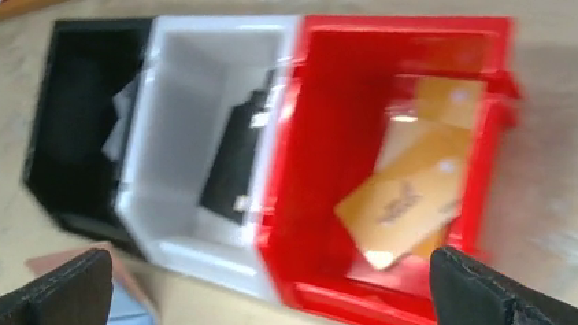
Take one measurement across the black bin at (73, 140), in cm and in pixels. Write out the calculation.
Real size ≈ 18.0 cm
Edges: (82, 235), (90, 19)
Size in pixels = √((90 - 82)² + (235 - 19)²) = 216 px
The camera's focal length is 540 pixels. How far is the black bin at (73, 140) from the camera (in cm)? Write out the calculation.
Distance from the camera = focal length · real size / size in pixels = 540 · 18.0 / 216 = 45.0 cm
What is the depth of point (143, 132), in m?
0.39
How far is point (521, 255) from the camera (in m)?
0.32
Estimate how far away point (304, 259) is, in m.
0.35
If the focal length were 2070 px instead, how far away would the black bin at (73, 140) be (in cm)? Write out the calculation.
Distance from the camera = focal length · real size / size in pixels = 2070 · 18.0 / 216 = 172.5 cm
